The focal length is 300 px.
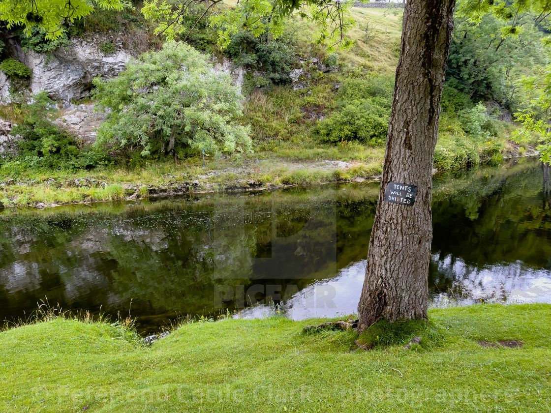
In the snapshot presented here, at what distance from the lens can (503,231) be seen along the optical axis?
11812 mm

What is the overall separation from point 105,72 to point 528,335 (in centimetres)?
2927

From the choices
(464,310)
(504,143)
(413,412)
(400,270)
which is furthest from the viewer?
(504,143)

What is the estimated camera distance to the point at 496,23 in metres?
26.3

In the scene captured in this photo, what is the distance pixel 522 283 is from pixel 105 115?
2688 centimetres

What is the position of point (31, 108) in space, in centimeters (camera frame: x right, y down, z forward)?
(-1629, -656, 1973)

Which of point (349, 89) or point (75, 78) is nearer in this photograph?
point (75, 78)

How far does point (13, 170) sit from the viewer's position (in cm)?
1891

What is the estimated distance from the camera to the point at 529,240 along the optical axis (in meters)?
10.8

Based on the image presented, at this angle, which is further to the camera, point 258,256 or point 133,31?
point 133,31

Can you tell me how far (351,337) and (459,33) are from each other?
35.5 meters

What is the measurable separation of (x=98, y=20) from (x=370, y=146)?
24.8 meters

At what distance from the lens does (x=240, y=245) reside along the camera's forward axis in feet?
38.8

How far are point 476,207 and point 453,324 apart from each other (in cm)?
1339

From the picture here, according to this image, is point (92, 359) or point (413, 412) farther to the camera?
point (92, 359)

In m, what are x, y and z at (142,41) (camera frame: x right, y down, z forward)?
(-11.53, -14.40, 25.69)

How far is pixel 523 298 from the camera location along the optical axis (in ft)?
23.9

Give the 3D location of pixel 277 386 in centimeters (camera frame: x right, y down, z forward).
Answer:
(2, 187, 306)

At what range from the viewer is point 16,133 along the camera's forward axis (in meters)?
19.8

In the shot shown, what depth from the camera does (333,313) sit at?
7047 millimetres

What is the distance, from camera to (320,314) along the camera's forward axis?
709 centimetres

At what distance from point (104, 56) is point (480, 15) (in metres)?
26.8

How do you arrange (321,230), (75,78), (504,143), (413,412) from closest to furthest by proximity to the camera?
(413,412) → (321,230) → (75,78) → (504,143)
